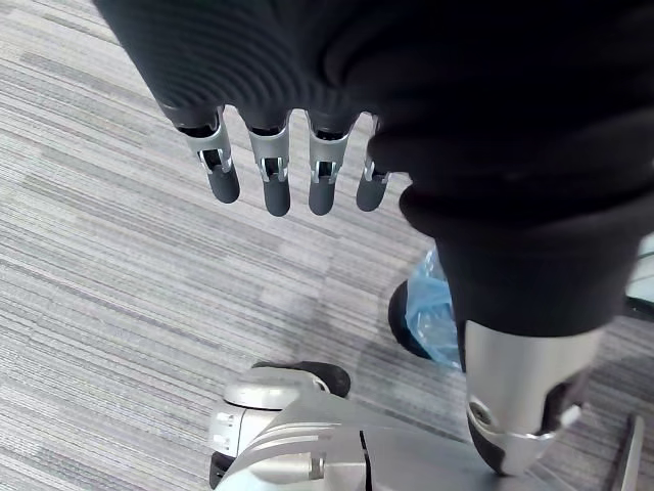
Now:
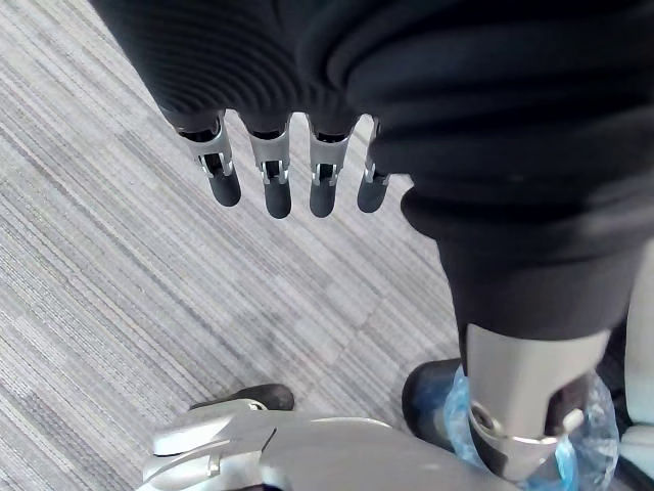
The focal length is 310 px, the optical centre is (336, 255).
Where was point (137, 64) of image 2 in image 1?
on the gripper
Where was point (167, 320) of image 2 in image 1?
[131, 341]
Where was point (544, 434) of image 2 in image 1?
on the gripper
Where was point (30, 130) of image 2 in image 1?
out of view
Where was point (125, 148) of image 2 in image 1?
[25, 198]
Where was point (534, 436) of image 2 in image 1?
on the gripper
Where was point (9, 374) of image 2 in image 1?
[13, 439]
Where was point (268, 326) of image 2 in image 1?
[232, 309]
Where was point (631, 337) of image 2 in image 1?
hidden
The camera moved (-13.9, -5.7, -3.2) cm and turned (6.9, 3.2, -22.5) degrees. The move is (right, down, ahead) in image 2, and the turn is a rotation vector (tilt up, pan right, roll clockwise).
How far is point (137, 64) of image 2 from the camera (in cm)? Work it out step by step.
Match in image 1: it moves with the camera, so can't triangulate
Estimated depth: about 6.8 cm
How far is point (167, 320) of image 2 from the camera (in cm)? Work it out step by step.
Match in image 1: (131, 341)
Lens distortion: small
Corrected for the turn = (131, 341) rotated by (-6.9, -3.2, 22.5) degrees = (73, 290)
Disparity in x = 73 - 167 = -94 px
Pixels from centre = 73 - 336 = -263 px
Depth = (focal length * move right - pixels from centre * move ahead) / disparity = (310 * (-13.9) - (-263) * (-3.2)) / (-94) = (-4309 - 841.6) / (-94) = -5150.6 / (-94) = 54.8 cm
